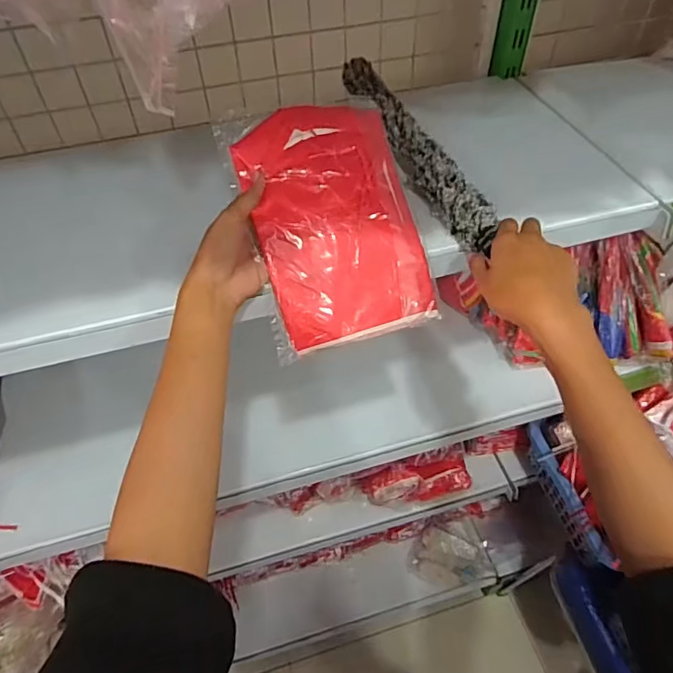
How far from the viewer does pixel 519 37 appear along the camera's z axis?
0.73 metres

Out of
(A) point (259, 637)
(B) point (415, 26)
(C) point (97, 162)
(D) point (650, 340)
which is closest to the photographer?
(C) point (97, 162)

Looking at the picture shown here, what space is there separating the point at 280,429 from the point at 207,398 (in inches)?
15.72

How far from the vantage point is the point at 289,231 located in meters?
0.49

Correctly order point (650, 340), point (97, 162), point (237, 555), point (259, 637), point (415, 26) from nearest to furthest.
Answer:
1. point (97, 162)
2. point (415, 26)
3. point (650, 340)
4. point (237, 555)
5. point (259, 637)

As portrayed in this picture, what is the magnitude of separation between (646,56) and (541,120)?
0.28 metres

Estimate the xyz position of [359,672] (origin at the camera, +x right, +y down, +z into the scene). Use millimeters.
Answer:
(58, 829, 1284)

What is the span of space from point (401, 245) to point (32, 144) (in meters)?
0.52

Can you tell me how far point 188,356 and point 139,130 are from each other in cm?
44.5

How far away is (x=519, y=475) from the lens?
1081 millimetres

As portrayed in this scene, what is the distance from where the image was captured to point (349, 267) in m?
0.50

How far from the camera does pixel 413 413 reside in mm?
795

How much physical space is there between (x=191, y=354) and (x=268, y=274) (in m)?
0.11

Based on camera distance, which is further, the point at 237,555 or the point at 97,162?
the point at 237,555

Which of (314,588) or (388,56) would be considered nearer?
(388,56)

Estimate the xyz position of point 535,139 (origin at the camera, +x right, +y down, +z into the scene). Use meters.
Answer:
(0.264, -0.261, 0.690)

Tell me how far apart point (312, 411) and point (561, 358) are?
1.618ft

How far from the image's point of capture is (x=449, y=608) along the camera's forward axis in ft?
4.35

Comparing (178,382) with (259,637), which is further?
(259,637)

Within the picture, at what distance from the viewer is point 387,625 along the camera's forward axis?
51.89 inches

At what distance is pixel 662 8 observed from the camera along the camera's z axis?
30.73 inches

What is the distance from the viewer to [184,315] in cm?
43.4

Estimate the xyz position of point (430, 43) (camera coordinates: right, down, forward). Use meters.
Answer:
(0.133, -0.412, 0.730)
